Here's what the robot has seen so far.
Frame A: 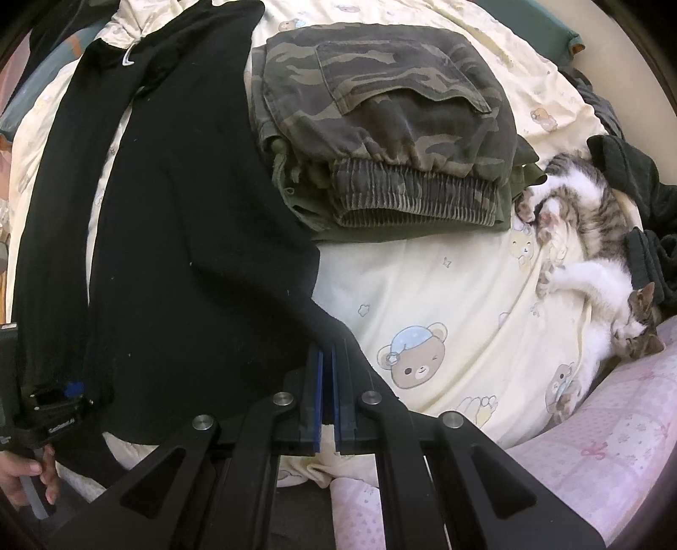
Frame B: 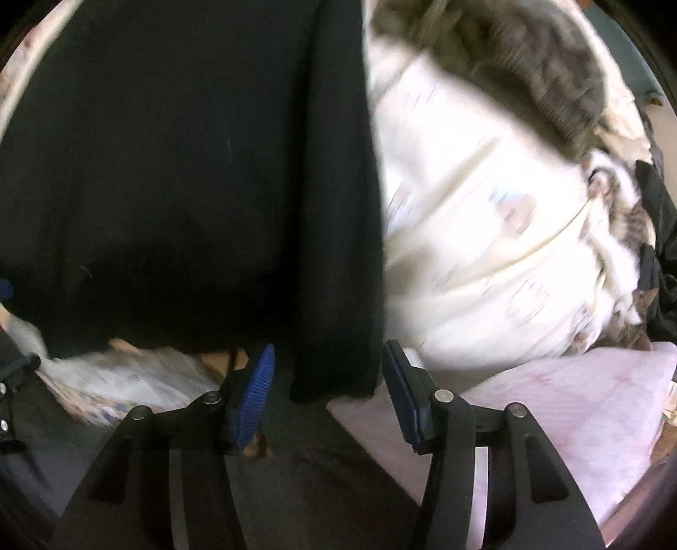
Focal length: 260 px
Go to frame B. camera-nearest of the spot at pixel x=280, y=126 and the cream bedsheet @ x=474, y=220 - the spot at pixel x=280, y=126
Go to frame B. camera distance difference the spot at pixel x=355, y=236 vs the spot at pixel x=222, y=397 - 5 centimetres
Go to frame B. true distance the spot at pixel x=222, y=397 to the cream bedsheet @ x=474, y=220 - 17 centimetres
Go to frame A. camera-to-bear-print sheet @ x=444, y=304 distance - 20 centimetres
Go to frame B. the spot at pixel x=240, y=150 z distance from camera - 12 centimetres
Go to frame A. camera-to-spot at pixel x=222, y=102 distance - 18 centimetres
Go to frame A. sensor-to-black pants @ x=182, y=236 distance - 16 centimetres
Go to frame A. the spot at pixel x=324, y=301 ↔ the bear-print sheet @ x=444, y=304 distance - 10 centimetres
